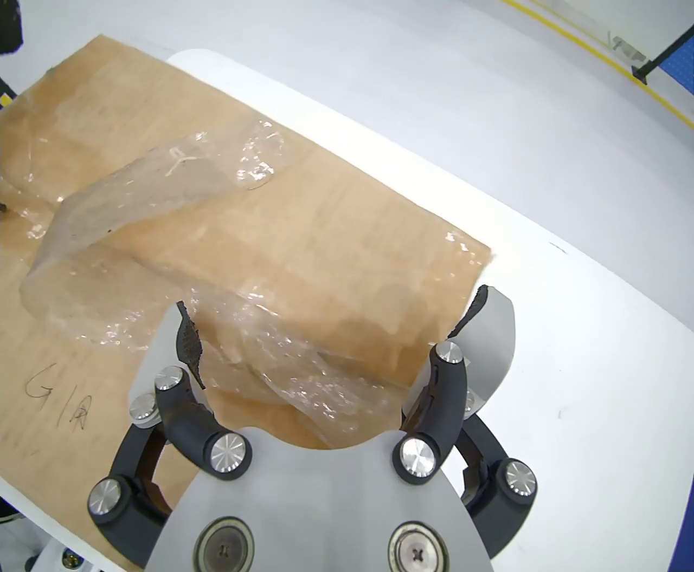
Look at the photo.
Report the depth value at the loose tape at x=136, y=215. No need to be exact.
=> 0.13 metres
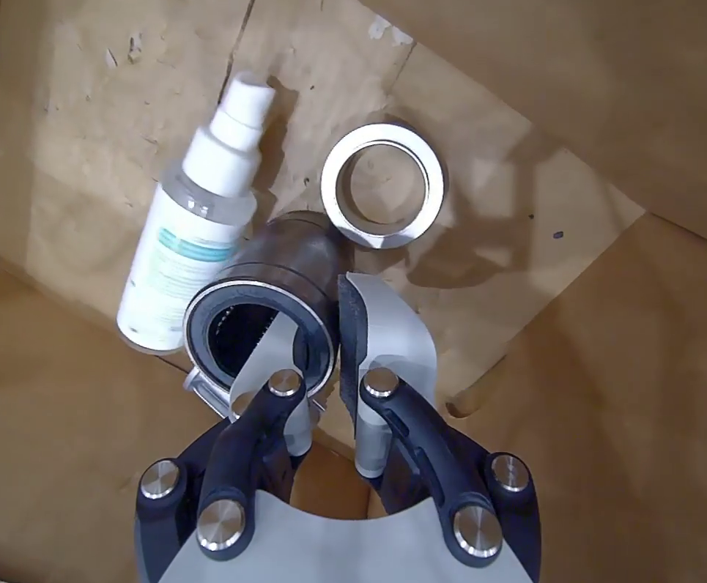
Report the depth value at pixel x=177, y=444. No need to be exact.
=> 0.20 metres
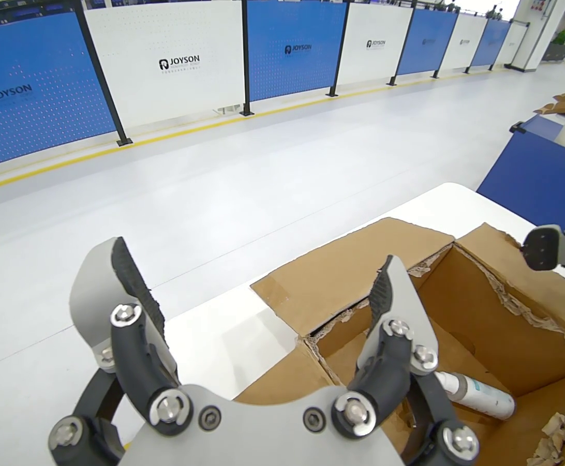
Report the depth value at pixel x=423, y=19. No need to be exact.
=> 3.82 metres
